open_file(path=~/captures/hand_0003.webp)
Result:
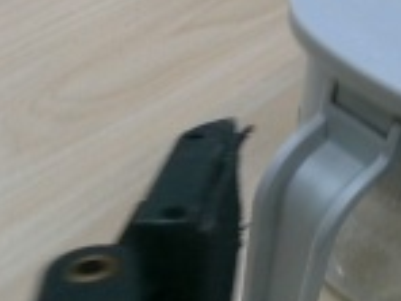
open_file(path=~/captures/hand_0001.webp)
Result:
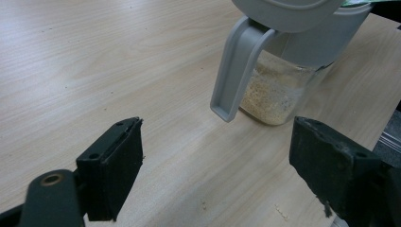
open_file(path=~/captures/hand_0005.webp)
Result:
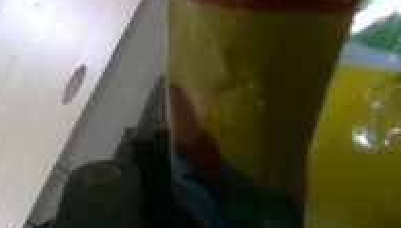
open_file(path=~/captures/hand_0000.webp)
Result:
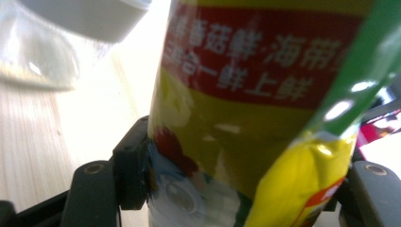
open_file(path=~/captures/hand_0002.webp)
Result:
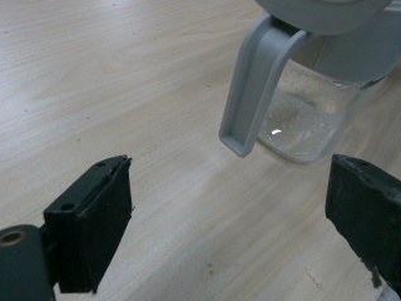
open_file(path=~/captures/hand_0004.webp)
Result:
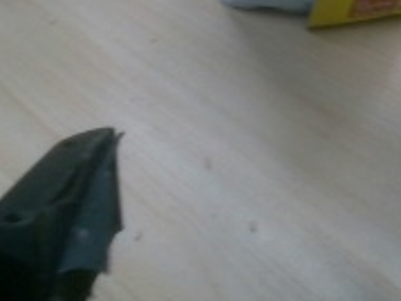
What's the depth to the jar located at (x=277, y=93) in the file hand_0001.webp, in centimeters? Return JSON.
{"result_cm": 16.4}
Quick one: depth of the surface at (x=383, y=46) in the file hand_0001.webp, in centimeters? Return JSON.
{"result_cm": 32.0}
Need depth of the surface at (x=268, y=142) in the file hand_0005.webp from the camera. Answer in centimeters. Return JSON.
{"result_cm": 6.2}
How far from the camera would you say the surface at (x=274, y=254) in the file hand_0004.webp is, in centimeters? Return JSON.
{"result_cm": 13.6}
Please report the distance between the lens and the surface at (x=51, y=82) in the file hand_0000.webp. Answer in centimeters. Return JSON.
{"result_cm": 16.4}
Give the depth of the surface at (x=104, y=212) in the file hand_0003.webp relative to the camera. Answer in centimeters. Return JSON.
{"result_cm": 24.3}
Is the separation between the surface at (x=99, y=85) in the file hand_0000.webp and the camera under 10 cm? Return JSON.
{"result": false}
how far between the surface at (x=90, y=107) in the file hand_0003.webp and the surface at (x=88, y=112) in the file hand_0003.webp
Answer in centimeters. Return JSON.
{"result_cm": 0.4}
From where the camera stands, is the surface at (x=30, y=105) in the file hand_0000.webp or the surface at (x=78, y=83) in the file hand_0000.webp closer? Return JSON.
{"result": "surface at (x=30, y=105) in the file hand_0000.webp"}
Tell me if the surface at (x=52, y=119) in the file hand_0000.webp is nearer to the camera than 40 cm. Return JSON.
{"result": true}
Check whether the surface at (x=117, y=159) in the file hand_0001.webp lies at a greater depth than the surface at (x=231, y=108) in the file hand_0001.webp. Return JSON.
{"result": false}
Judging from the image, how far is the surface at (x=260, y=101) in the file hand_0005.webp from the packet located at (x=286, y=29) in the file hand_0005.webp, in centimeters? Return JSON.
{"result_cm": 1.1}
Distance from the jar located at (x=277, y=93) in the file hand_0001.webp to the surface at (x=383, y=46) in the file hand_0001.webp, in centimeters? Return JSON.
{"result_cm": 29.0}
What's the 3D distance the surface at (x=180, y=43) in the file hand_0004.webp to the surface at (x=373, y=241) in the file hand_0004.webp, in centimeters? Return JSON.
{"result_cm": 9.9}
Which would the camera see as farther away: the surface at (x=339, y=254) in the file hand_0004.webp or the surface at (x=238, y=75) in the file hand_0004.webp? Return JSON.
{"result": "surface at (x=238, y=75) in the file hand_0004.webp"}
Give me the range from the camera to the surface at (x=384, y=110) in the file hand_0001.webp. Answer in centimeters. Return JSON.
{"result_cm": 22.0}
